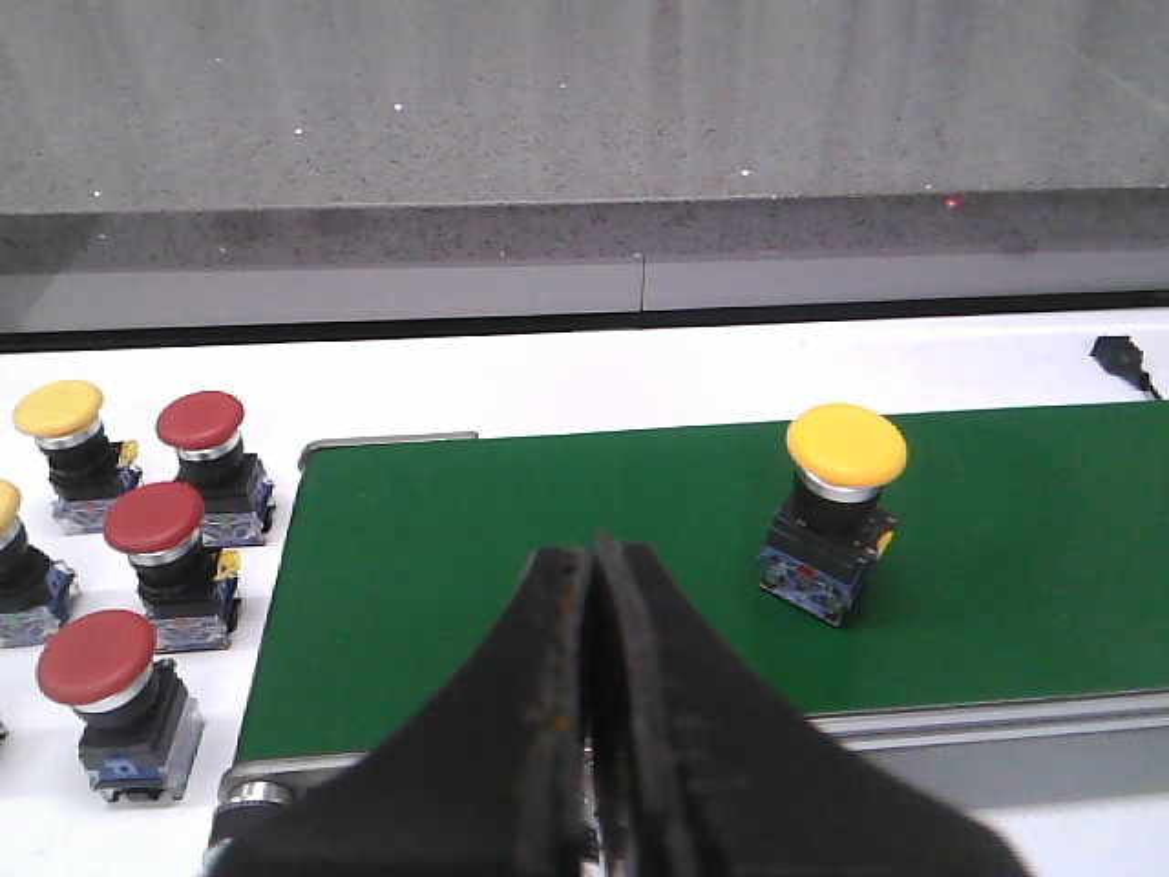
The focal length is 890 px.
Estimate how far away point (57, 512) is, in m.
0.44
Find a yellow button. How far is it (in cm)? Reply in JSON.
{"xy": [842, 443], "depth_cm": 29.5}
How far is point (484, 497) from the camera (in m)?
0.38
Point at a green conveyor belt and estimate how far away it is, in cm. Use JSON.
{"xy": [1020, 583], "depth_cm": 34.2}
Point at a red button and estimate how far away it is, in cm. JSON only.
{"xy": [99, 653], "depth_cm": 31.4}
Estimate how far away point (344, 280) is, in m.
0.57
